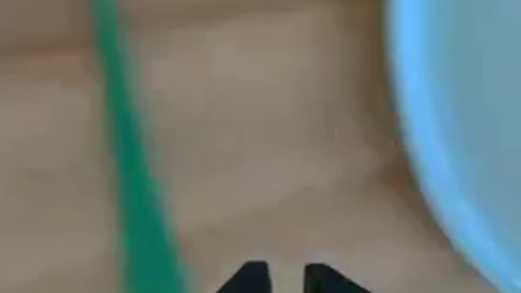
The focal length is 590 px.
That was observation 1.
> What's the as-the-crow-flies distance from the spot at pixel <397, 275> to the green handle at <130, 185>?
10.5 cm
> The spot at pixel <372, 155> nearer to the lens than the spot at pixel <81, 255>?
no
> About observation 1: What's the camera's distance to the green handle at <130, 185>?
17.3 cm
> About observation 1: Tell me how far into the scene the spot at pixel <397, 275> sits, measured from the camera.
21.7 cm
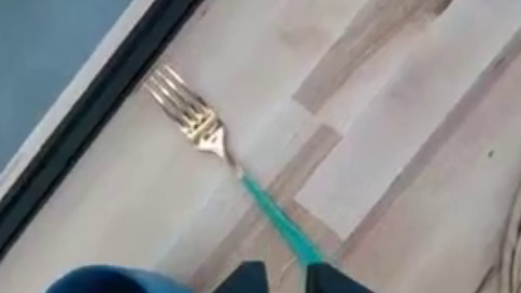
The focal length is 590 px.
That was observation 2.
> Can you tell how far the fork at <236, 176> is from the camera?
40.3 cm
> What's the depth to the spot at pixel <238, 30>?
42.1 cm
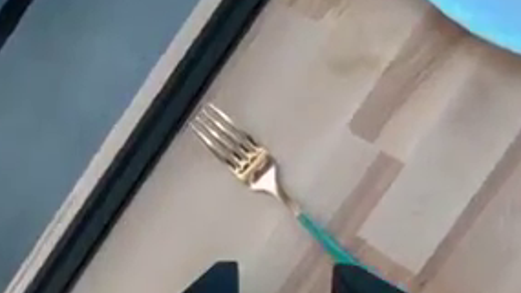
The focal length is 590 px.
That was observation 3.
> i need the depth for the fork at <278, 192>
38.2 cm
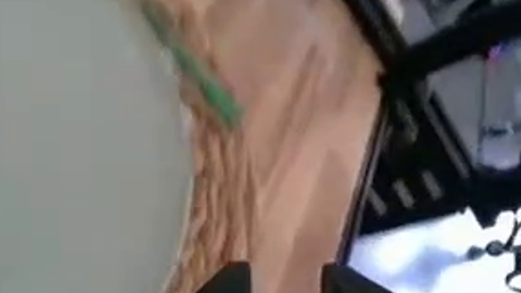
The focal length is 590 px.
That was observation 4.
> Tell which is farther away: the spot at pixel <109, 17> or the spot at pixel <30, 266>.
the spot at pixel <109, 17>
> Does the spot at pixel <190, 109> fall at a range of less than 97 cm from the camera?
yes
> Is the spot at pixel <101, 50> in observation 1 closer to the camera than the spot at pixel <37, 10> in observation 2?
yes
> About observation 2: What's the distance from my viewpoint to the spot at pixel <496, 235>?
36.4 cm
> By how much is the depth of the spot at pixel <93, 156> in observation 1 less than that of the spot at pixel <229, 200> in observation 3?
22.5 cm
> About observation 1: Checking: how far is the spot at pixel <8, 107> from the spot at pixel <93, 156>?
2.6 cm
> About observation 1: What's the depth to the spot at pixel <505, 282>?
21.5 cm
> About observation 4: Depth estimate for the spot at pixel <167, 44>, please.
40.9 cm
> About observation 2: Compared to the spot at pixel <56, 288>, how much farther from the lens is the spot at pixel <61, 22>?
113.3 cm
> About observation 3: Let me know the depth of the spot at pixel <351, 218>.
36.9 cm
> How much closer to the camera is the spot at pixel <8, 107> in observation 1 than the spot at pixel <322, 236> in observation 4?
35.9 cm
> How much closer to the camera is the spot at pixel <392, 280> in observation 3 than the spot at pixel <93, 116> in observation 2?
6.5 cm
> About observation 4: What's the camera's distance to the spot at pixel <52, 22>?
33.3 cm
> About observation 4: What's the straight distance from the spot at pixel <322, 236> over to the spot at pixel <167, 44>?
21.8 cm
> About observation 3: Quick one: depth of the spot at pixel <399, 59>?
38.4 cm
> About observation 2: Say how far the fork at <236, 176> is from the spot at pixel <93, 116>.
11.2 cm
